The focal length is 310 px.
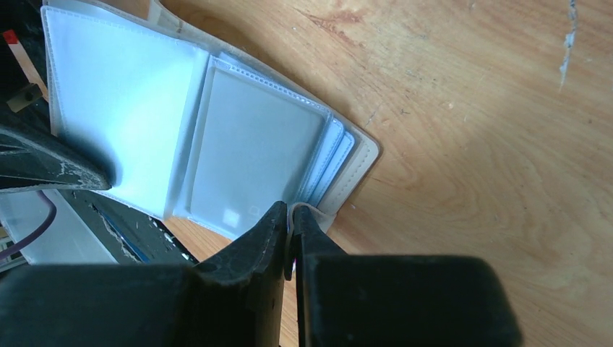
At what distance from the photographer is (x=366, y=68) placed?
11.8 centimetres

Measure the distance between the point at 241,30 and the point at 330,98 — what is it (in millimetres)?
57

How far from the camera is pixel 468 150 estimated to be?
107 millimetres

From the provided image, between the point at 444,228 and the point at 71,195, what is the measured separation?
1.338 feet

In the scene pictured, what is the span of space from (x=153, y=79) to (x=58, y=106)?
56 millimetres

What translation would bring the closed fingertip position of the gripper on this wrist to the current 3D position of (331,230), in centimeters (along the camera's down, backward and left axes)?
(1.1, -0.6, -2.0)

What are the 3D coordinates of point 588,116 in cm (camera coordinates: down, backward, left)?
(-1.6, -8.7, -8.0)

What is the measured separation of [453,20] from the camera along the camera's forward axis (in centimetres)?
9.7

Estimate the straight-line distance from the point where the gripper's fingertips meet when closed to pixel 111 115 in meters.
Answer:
0.10

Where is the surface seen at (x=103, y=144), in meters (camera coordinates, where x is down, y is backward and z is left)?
(-0.014, -0.158, 0.103)

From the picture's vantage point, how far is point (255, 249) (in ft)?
0.29

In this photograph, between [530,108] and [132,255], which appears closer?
[530,108]

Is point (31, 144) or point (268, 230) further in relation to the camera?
point (31, 144)

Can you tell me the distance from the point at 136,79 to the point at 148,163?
0.137 ft

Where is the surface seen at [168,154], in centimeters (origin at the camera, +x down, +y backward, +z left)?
(-0.9, -15.5, 6.7)

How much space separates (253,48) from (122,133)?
0.08m

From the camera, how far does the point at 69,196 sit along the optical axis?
0.37 m

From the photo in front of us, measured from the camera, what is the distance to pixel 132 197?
16.9 centimetres

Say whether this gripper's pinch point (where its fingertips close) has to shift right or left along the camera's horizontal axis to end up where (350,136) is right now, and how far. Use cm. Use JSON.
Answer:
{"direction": "right", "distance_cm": 2.5}

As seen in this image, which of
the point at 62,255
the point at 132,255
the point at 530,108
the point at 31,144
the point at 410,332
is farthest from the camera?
the point at 62,255

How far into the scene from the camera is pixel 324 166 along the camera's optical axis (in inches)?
5.42

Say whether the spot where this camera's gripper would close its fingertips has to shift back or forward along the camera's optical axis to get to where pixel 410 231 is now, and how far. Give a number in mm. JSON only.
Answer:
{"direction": "back", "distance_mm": 19}

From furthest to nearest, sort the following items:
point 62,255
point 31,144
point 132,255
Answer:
point 62,255
point 132,255
point 31,144

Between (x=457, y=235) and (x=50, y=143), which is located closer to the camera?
(x=457, y=235)

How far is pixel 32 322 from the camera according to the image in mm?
30

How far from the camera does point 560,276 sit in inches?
4.08
